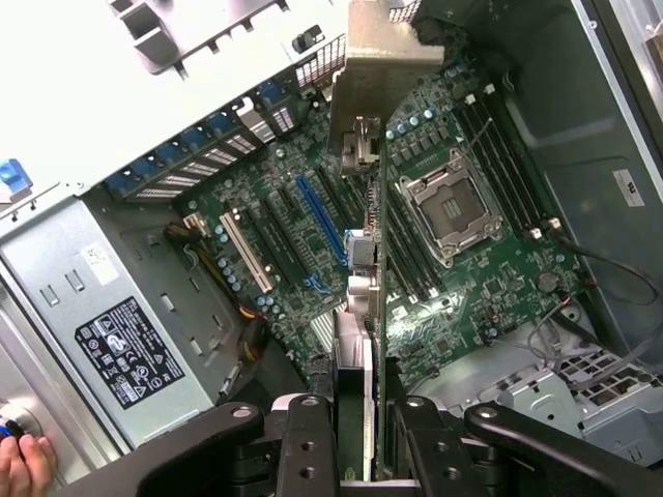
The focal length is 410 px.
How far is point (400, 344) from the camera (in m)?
0.420
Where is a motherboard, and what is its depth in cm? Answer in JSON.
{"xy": [474, 271], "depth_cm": 41.1}
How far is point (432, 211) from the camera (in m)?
0.401
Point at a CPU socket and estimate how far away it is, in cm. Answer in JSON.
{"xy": [454, 217], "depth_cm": 40.2}
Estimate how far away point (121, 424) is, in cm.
27.6
